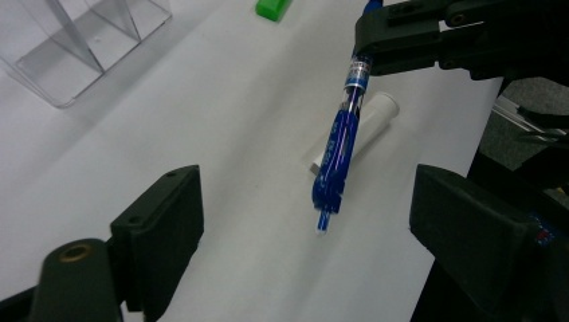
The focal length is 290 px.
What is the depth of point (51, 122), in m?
0.215
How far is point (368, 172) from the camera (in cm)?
24.0
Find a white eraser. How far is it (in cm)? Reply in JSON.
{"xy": [380, 110], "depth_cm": 23.5}
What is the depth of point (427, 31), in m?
0.138
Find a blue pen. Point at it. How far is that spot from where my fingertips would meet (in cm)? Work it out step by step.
Where the fingertips would meet: pixel (309, 180), depth ~ 11.4 cm
Blue pen: pixel (326, 188), depth ~ 13.1 cm
Forward = object depth - fingertip depth = 13.1 - 11.4 = 1.7 cm
Right of the fingertips ~ 0.9 cm
Down from the fingertips ~ 0.5 cm
Straight-line distance = sqrt(forward**2 + right**2 + down**2) = sqrt(1.7**2 + 0.9**2 + 0.5**2) = 2.0 cm
